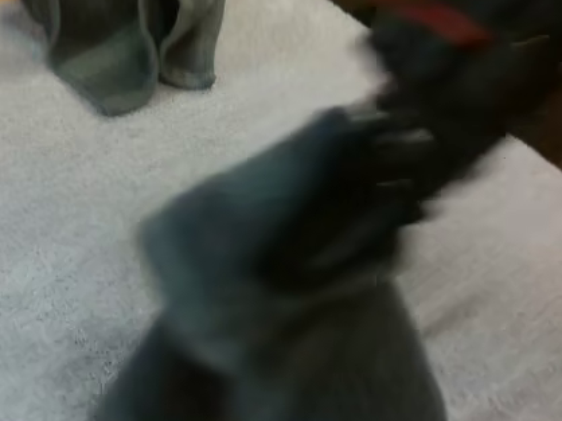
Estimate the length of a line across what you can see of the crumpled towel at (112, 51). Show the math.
Real span ≈ 12.3 cm
Edge pixels: (47, 51), (214, 51)
Span in the image = 214 − 47 = 167 px
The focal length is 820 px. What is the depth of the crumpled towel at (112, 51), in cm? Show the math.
Distance from the camera = focal length × real span ÷ span in the image = 820 × 12.3 ÷ 167 = 60.4 cm
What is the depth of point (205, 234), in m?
0.312
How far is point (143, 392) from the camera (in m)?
0.397
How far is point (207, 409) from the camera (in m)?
0.385
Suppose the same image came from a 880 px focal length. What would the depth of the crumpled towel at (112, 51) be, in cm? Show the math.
Distance from the camera = focal length × real span ÷ span in the image = 880 × 12.3 ÷ 167 = 64.8 cm
